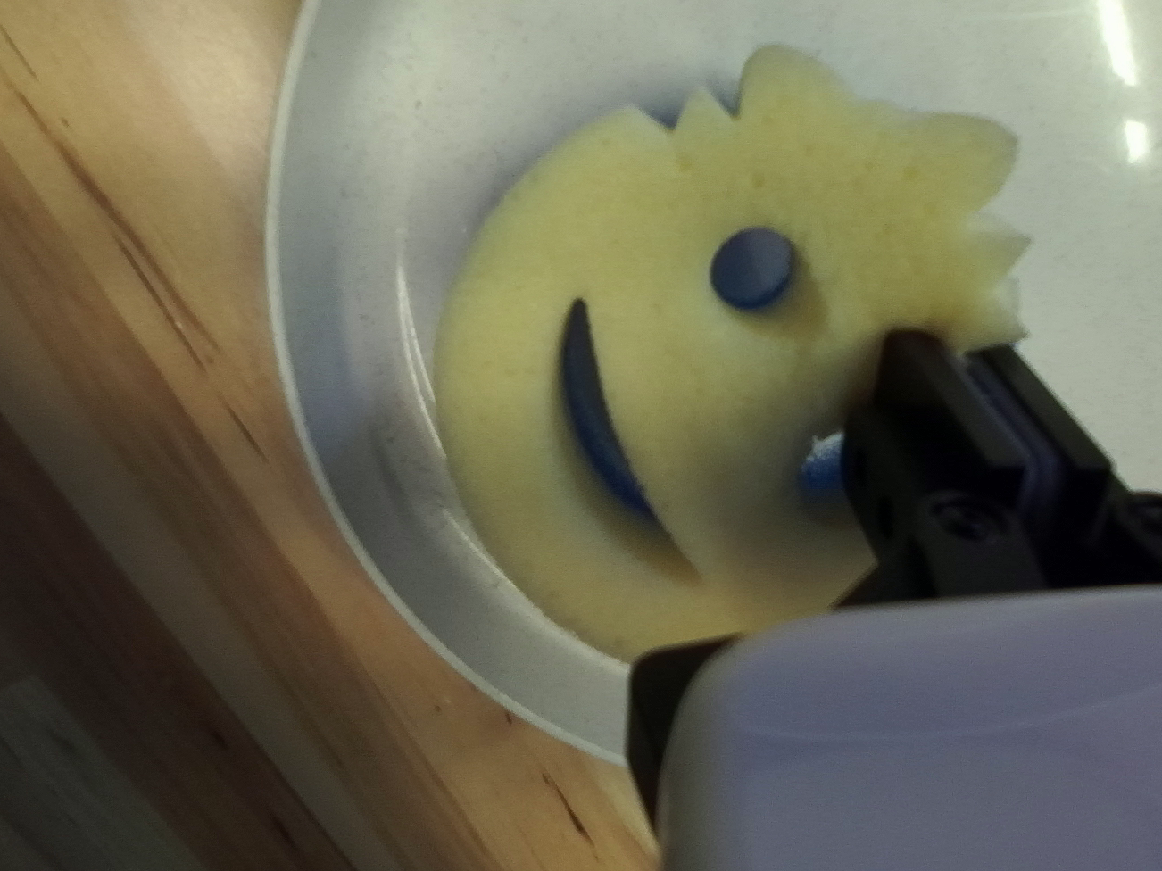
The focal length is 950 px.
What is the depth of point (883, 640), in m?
0.08
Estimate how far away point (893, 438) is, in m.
0.14
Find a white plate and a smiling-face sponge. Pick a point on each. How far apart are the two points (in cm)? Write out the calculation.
White plate: at (419, 248), depth: about 19.3 cm
Smiling-face sponge: at (670, 372), depth: about 15.5 cm
Offset in the image plane: about 5.4 cm
Depth offset = 19.3 - 15.5 = 3.8 cm
Total distance = sqrt(offset in the image plane^2 + depth offset^2) = sqrt(5.4^2 + 3.8^2) = 6.6 cm
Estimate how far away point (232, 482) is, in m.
0.21
